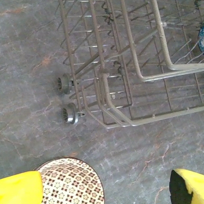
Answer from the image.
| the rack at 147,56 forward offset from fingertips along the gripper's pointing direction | 42.0 centimeters |
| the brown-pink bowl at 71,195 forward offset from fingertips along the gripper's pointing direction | 14.9 centimeters |
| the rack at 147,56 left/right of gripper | right |
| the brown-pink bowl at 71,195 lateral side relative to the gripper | left |
